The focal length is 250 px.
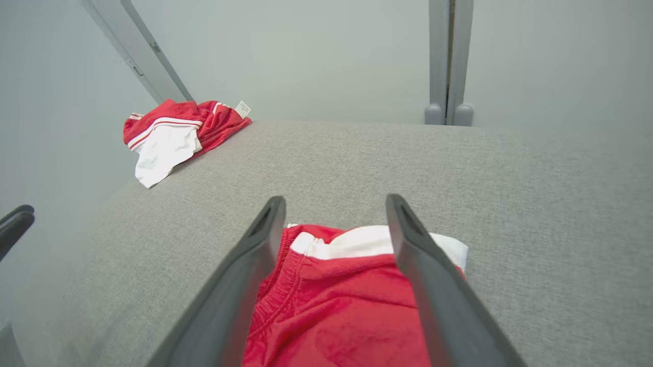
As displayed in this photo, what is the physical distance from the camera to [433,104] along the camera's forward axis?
2.020ft

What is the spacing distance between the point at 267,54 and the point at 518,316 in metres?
0.803

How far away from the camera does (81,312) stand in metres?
0.291

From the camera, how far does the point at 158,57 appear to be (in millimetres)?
954

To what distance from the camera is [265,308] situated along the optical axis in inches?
7.54

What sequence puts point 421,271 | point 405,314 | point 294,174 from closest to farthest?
1. point 421,271
2. point 405,314
3. point 294,174

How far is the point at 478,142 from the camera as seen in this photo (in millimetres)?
307

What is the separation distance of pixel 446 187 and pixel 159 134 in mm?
468

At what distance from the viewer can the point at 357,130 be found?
1.308 feet

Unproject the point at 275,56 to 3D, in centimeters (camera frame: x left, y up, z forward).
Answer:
(14.8, 37.1, 73.0)

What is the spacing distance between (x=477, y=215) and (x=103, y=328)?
40.8cm

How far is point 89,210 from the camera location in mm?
836

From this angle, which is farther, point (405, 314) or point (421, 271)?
point (405, 314)

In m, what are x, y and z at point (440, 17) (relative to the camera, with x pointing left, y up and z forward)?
(-0.224, 0.328, 0.484)

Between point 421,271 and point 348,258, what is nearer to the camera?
point 421,271

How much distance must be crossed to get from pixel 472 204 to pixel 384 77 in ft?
1.576

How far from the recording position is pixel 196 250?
29.5 cm

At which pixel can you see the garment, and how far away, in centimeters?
[337,306], 16.9 centimeters
